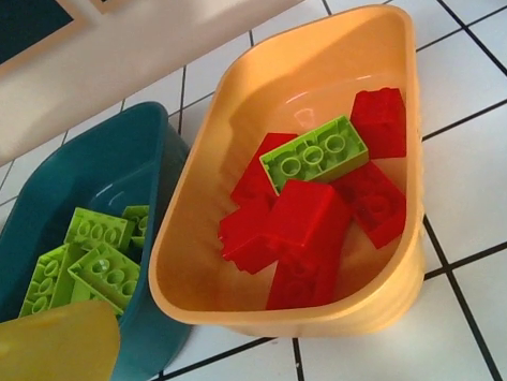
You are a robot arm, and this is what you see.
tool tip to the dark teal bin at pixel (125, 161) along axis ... 31cm
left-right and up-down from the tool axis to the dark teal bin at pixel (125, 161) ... 19cm left, 11cm down
